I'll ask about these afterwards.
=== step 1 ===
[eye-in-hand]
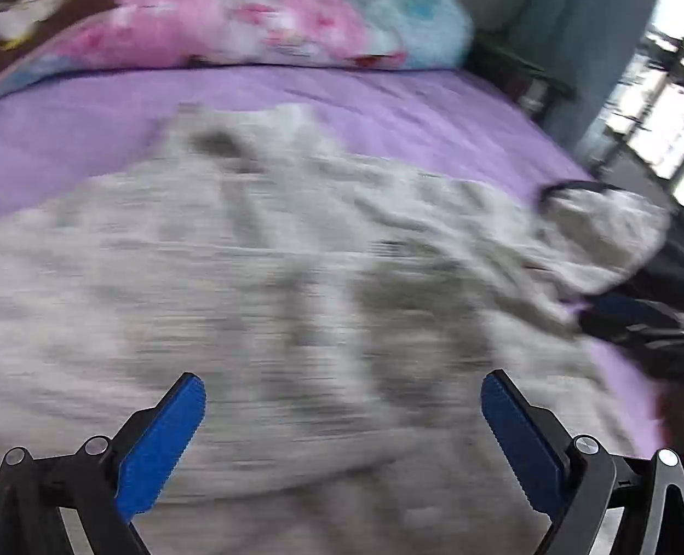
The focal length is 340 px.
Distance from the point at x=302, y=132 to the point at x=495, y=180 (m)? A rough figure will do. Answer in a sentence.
They're about 0.35 meters apart.

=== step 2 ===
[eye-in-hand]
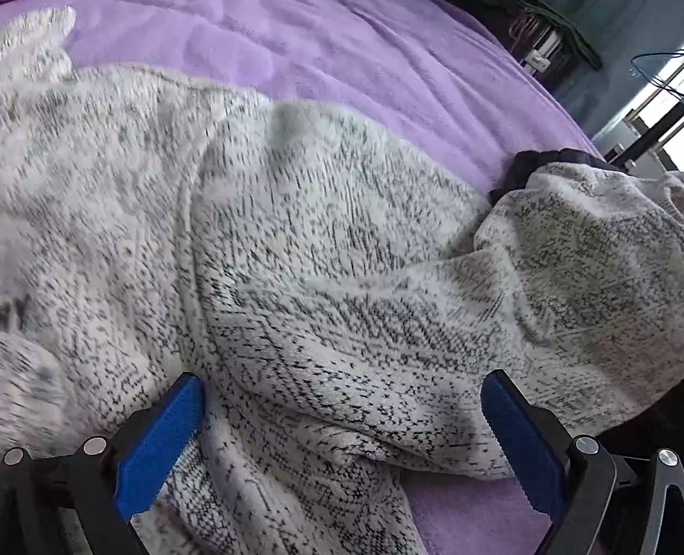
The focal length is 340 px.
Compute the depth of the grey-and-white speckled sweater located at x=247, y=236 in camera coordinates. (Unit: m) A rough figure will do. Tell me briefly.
About 0.12 meters.

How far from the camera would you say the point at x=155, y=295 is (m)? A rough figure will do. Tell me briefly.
Roughly 0.10 meters.

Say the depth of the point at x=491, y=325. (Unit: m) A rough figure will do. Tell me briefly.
Depth: 0.13 meters.

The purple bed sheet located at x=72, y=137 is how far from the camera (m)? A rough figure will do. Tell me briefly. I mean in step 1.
Maybe 0.33 meters.

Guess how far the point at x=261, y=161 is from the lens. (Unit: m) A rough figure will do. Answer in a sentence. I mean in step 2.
I'd say 0.15 meters.

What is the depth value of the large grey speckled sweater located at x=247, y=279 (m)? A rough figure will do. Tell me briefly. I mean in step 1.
0.26 meters or so.

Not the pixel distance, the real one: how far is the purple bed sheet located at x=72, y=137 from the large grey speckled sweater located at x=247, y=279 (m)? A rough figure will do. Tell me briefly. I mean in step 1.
~0.36 meters

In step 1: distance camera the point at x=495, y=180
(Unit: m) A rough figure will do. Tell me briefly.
Roughly 0.54 meters from the viewpoint.

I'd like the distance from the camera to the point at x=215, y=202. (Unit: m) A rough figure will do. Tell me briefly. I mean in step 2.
0.13 meters, roughly.

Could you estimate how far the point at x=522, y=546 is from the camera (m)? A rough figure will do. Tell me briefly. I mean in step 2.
About 0.11 meters.

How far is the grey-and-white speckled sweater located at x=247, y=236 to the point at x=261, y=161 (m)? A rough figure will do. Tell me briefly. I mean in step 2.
About 0.05 meters apart.

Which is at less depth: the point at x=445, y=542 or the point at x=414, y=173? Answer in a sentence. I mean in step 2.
The point at x=445, y=542 is nearer the lens.

